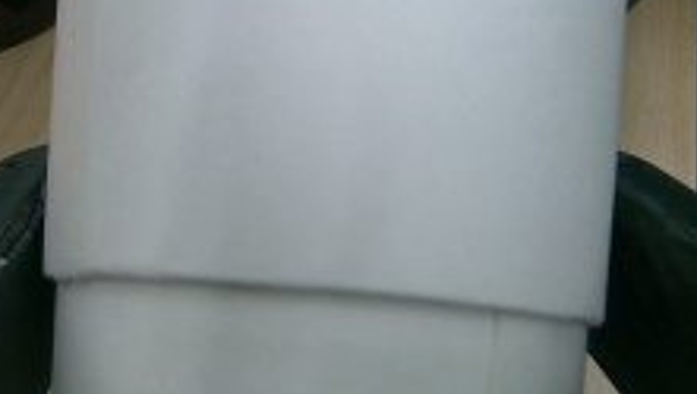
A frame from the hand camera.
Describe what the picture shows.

A close-up of a light grey, folded-looking item with a straight lower edge overlapping another pale layer, with dark shapes on both sides and a light wood-like surface behind.

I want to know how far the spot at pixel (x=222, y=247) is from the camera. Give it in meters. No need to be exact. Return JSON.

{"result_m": 0.06}

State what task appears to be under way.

The gripper may be handling or folding the pale item, but a single photo doesn't make the task certain.

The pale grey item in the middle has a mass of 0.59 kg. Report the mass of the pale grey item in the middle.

Its mass is 0.59 kg.

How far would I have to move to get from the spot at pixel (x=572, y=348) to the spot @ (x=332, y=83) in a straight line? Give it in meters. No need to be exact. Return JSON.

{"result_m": 0.04}

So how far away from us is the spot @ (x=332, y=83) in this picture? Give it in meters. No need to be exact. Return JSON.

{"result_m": 0.06}

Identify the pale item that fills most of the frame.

It looks like a piece of smooth, light grey material folded over itself, possibly cloth, though its exact identity is unclear.

